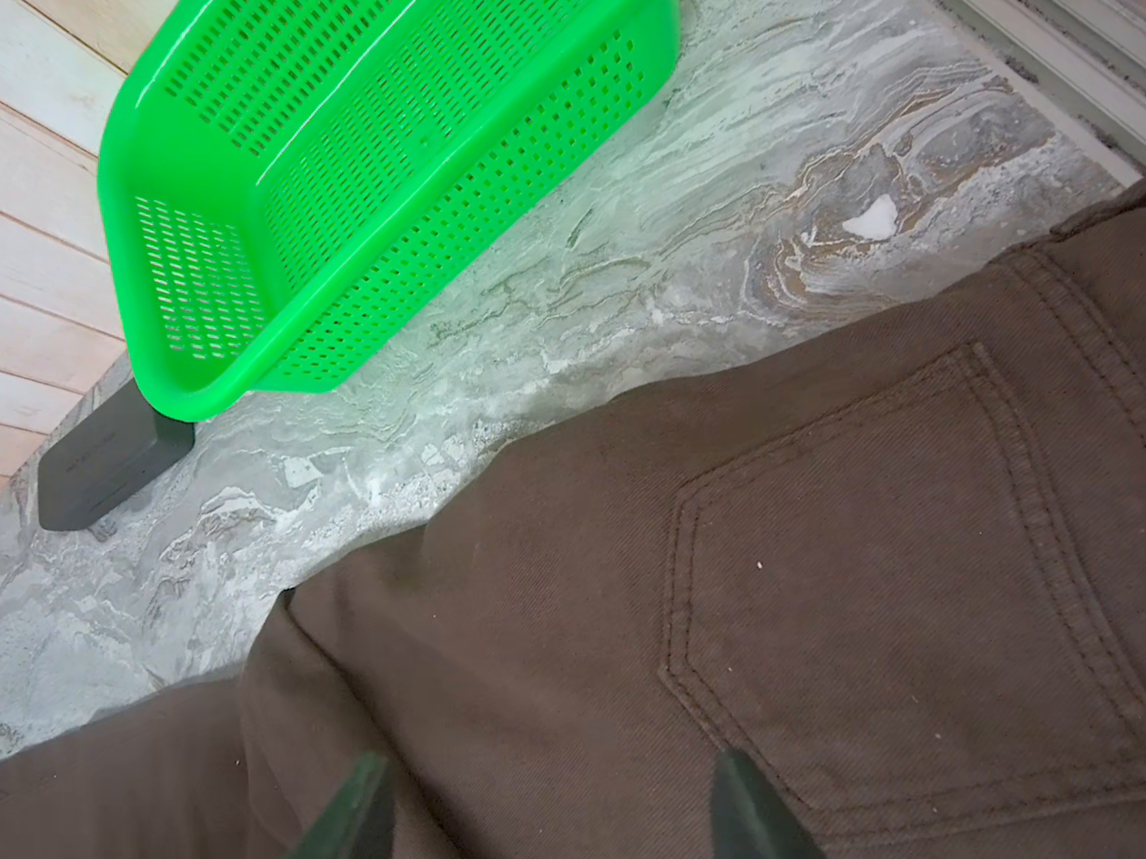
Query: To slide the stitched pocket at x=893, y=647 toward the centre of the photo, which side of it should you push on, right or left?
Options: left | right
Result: right
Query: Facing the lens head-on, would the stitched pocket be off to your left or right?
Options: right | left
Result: left
